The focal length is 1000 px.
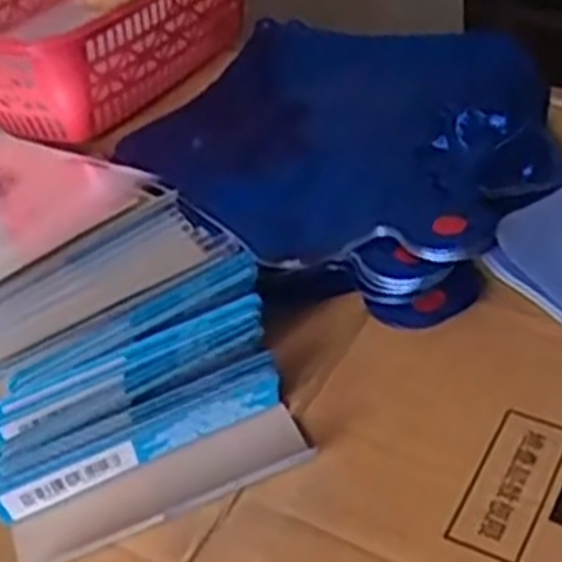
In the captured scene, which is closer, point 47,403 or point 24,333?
point 47,403

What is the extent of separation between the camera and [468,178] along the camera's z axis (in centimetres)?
49.0

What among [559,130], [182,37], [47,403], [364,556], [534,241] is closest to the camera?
[364,556]

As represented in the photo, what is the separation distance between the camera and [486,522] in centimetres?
35.8

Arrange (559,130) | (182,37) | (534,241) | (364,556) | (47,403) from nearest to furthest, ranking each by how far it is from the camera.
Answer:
(364,556), (47,403), (534,241), (559,130), (182,37)

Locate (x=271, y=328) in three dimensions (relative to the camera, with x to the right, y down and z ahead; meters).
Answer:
(-0.004, 0.021, 0.452)

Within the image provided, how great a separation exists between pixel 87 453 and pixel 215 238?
144 mm

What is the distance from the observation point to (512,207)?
1.569 feet

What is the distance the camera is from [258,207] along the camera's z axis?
0.52 meters

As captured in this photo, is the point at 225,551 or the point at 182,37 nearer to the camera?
the point at 225,551

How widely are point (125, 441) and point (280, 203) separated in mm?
185

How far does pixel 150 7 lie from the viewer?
580mm

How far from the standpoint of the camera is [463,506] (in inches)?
14.33

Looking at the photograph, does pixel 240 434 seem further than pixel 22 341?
No

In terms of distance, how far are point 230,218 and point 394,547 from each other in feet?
0.66

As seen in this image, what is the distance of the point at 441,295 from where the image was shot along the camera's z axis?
438mm

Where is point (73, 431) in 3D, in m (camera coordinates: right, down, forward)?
(-0.078, 0.056, 0.378)

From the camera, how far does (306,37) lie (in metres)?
0.64

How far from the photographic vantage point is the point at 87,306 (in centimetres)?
46.7

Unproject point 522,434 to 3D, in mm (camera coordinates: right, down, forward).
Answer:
(93, 59, 385)

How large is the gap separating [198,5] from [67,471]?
0.35 meters

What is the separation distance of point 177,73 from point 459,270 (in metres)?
0.28

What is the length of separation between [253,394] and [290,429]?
0.02 meters
